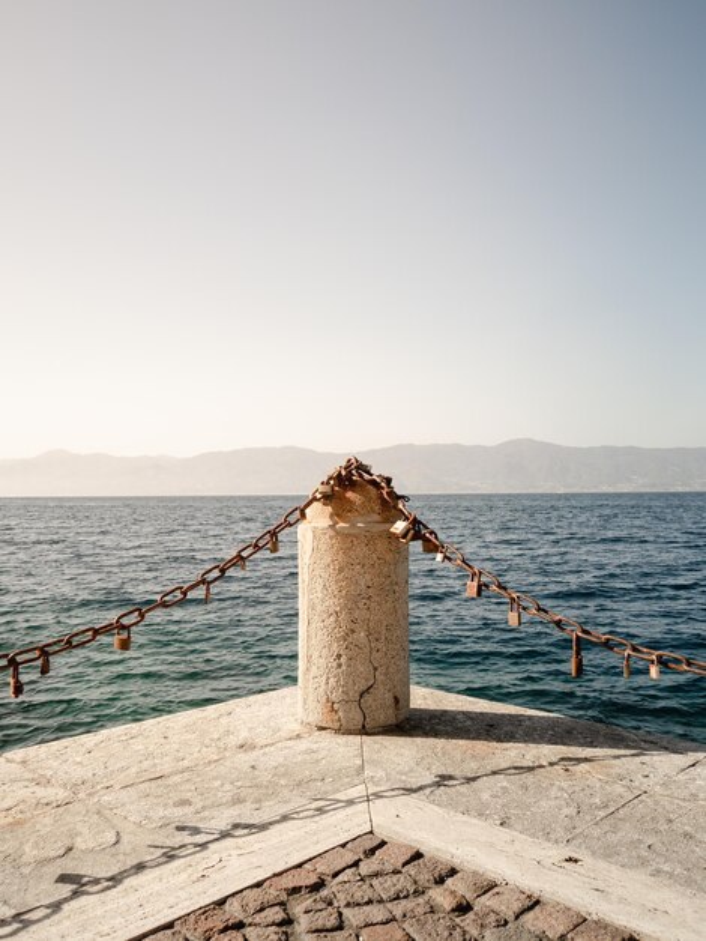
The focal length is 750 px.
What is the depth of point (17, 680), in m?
4.531
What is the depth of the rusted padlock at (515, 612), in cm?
507.0
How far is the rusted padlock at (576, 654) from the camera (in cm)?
491.0
